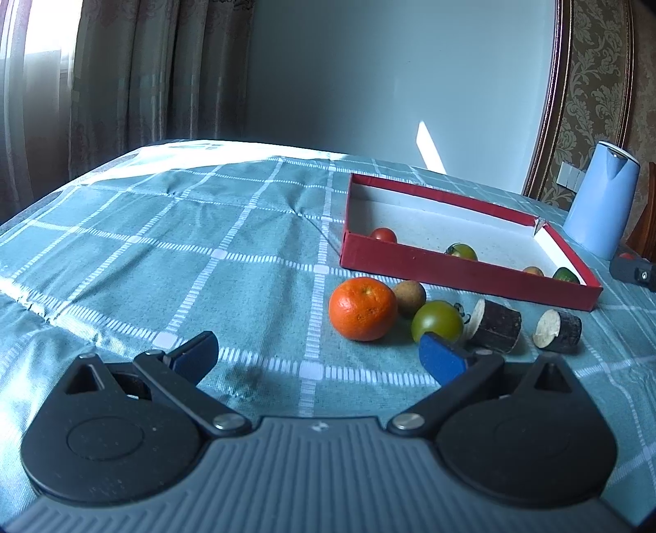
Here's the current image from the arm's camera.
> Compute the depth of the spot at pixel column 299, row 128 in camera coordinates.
Around 1.196 metres.
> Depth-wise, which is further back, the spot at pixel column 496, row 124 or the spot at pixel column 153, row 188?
The spot at pixel column 496, row 124 sits farther back.
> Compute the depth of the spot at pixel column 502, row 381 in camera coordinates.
It's about 0.081 metres away.
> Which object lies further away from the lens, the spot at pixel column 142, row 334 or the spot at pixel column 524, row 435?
The spot at pixel column 142, row 334, I'd say.
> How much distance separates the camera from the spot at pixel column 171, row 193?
The camera is 0.349 metres from the spot at pixel column 171, row 193.
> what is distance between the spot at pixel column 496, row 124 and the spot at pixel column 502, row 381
1.177 metres or so.
